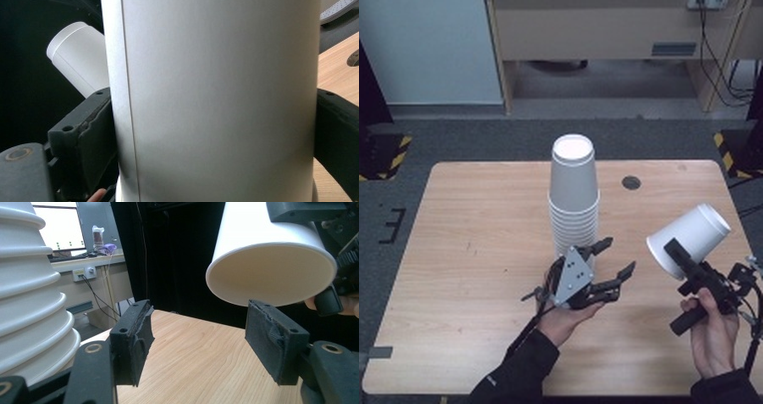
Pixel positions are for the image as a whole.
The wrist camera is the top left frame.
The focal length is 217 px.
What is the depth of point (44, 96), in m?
1.38
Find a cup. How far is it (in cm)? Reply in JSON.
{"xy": [216, 78], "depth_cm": 5.9}
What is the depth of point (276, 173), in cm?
6.8
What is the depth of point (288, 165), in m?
0.07
